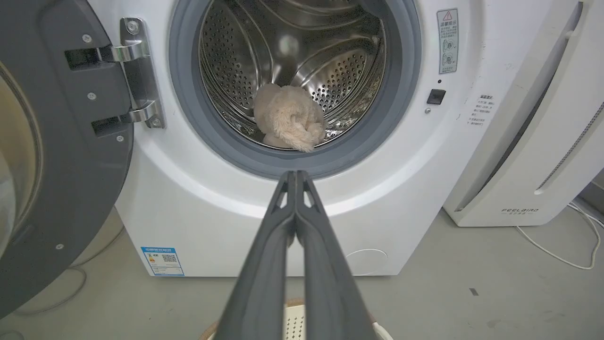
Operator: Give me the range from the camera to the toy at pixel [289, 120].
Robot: 0.434 m
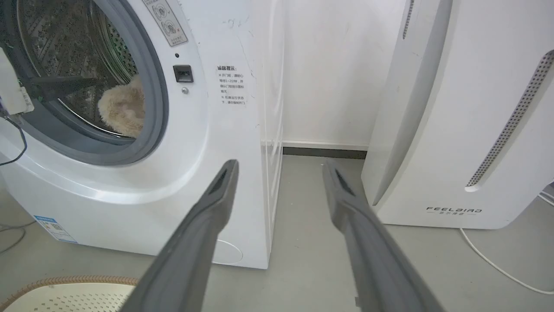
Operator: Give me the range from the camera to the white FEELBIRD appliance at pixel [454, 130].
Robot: 0.416 m
